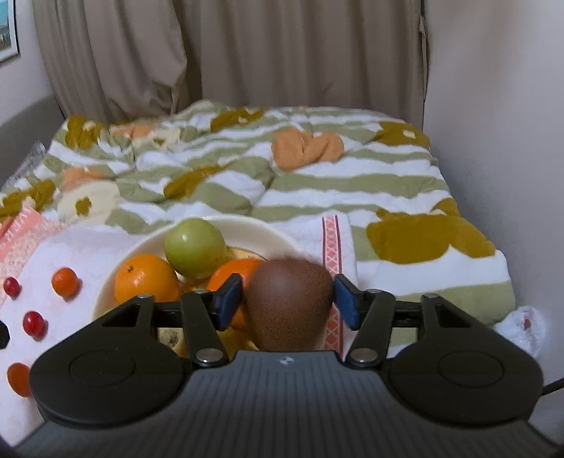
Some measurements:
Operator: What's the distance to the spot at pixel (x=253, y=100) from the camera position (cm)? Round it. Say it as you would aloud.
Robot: One hundred twenty-seven centimetres.
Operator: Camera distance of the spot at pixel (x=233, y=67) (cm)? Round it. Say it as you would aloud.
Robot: One hundred fifteen centimetres.
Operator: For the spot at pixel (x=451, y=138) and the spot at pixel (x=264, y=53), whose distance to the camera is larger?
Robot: The spot at pixel (x=264, y=53).
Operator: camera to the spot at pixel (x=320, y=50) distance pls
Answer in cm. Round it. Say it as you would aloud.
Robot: One hundred four centimetres.
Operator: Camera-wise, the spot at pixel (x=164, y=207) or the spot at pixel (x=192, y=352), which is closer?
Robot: The spot at pixel (x=192, y=352).
